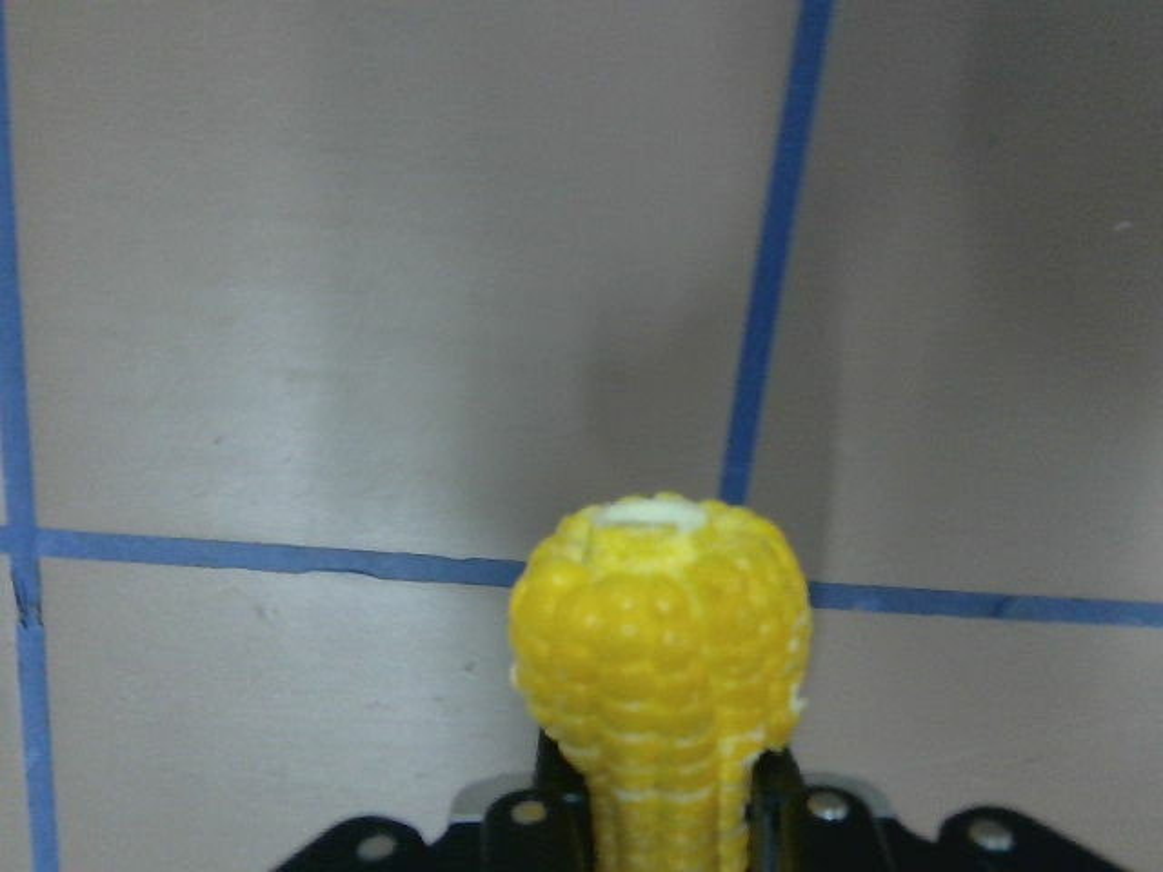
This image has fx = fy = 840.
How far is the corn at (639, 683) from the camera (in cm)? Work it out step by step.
Physical size: about 6.5 cm
Edges: (515, 683), (800, 683)
Apparent size = 800 - 515 = 285 px
Depth = focal length * physical size / apparent size = 840 * 6.5 / 285 = 19.2 cm
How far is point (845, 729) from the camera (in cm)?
33.4
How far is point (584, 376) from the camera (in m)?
0.295
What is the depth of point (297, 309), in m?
0.283
